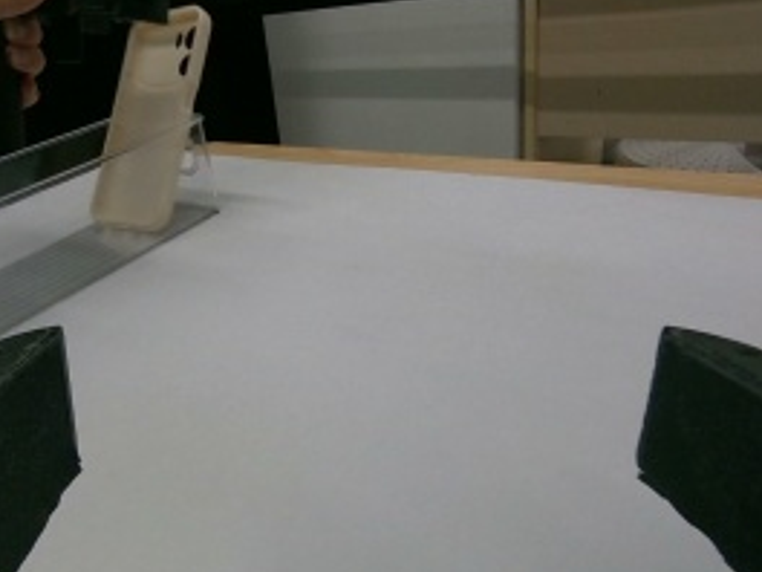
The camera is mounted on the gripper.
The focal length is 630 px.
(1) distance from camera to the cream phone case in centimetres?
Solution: 43.4 centimetres
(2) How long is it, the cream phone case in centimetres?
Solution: 14.9 centimetres
